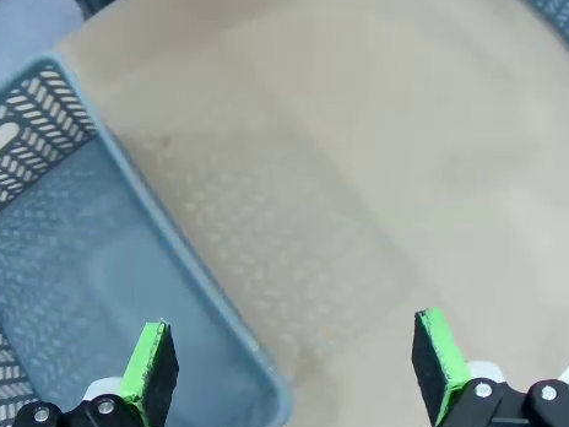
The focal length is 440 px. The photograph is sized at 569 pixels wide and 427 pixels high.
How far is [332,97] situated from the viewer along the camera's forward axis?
1.313ft

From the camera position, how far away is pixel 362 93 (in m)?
0.40

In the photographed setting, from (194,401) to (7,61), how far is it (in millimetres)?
1667

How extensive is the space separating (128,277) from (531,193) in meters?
0.38

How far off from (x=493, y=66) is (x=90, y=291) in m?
0.45

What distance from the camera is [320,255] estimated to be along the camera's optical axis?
369 mm

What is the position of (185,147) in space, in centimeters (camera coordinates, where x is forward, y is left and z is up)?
(39.4, 9.0, 5.9)

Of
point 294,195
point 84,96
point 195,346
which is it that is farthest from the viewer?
point 294,195

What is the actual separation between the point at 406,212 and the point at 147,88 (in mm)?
270

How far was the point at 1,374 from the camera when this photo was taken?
12.20 inches

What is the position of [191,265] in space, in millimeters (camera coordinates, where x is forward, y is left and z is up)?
(243, 51, -29)

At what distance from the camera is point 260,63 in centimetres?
41.0

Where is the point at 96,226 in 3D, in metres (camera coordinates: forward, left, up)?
(0.376, 0.169, -0.013)

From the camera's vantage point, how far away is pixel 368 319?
356mm

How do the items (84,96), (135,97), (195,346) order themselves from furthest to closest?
(135,97), (195,346), (84,96)

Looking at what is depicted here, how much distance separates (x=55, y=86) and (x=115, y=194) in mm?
113

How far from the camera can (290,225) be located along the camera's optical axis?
0.38 m

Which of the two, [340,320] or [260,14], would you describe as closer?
[340,320]

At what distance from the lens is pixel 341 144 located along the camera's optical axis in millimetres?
389

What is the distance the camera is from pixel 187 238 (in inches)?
14.75

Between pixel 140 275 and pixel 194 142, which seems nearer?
pixel 140 275

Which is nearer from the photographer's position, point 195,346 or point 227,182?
point 195,346

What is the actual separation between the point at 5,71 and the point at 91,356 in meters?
1.56
